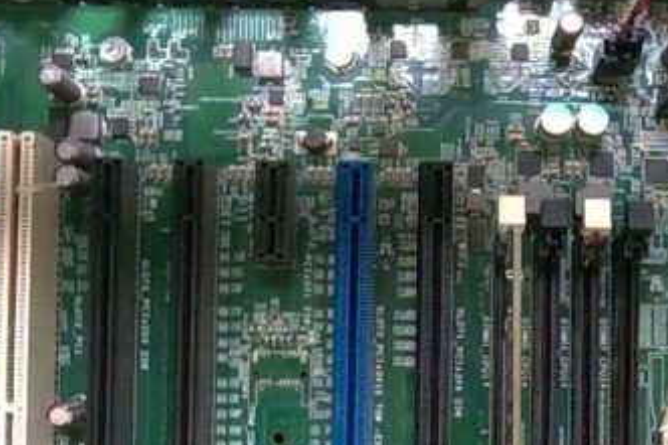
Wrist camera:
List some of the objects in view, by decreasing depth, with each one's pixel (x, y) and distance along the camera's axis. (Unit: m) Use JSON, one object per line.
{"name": "cylindrical capacitor", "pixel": [570, 27], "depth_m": 0.196}
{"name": "cylindrical capacitor", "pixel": [55, 79], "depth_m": 0.195}

